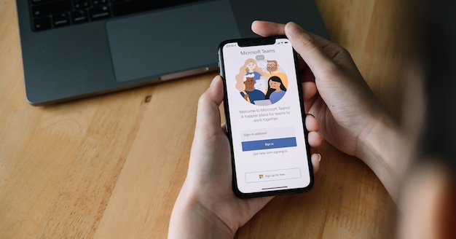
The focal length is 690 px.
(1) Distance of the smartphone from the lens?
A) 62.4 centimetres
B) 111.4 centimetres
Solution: A
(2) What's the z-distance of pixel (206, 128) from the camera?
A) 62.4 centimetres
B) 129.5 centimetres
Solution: A
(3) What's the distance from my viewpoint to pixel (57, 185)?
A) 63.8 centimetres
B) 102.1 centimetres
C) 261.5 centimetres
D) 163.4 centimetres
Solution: A
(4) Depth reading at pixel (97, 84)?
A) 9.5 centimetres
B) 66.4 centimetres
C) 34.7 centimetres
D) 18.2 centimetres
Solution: B
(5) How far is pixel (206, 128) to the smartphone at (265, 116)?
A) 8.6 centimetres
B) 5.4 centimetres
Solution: B
